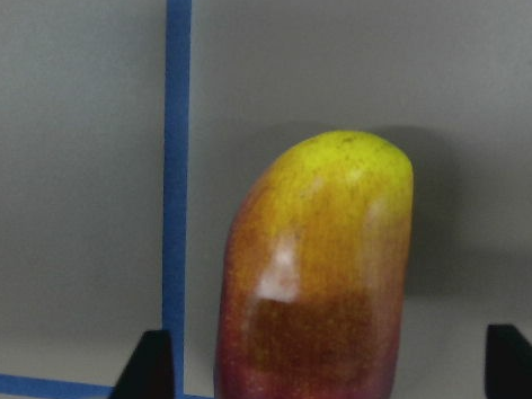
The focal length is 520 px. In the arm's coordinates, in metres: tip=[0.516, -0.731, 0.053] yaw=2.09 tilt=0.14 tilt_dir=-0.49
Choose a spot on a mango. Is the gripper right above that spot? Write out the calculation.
Mango: at (316, 256)
Spot straight below the gripper: (325, 338)
Offset right in the picture ≈ -0.002 m
Offset up in the picture ≈ 0.028 m
Picture right, in the arm's axes = (cos(yaw), sin(yaw)) = (cos(2.09), sin(2.09)) = (-0.496, 0.868)
Picture up, in the arm's axes = (-sin(yaw), cos(yaw)) = (-0.868, -0.496)
Move = offset right × picture right + offset up × picture up = -0.002 × (-0.496, 0.868) + 0.028 × (-0.868, -0.496) = (-0.023, -0.016) m
Goal = tip + move = (0.516, -0.731) + (-0.023, -0.016) = (0.493, -0.747) m
Length of the move = √((-0.023)² + (-0.016)²) = 0.028 m
Lined up (within 0.02 m)? 0.028 ≥ 0.02, so no
